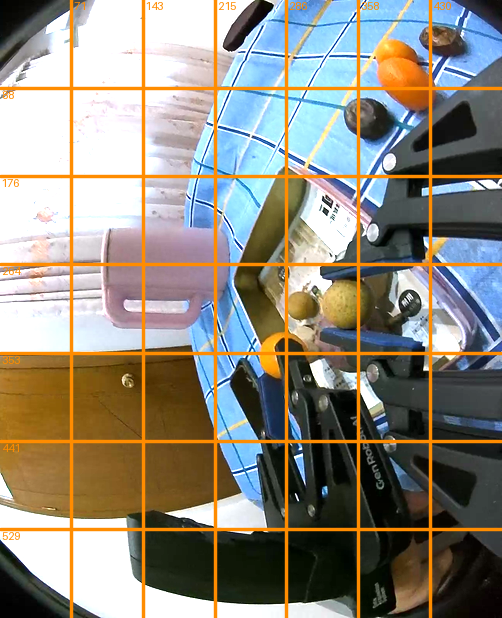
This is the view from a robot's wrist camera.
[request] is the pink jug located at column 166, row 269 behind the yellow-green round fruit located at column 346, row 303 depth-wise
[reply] yes
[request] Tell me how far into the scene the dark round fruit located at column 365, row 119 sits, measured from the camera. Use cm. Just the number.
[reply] 12.9
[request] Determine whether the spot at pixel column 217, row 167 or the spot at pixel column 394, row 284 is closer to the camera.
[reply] spot at pixel column 394, row 284
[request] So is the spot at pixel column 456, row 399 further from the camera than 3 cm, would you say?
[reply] yes
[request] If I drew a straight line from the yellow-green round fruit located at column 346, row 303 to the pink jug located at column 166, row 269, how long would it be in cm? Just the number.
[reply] 31.5
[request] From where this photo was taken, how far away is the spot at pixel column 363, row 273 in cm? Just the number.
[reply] 9.4
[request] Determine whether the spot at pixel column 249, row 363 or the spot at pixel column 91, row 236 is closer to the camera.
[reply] spot at pixel column 249, row 363
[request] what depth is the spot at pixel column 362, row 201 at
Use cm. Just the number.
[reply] 17.0
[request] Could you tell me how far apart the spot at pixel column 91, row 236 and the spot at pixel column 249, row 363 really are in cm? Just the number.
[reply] 89.7
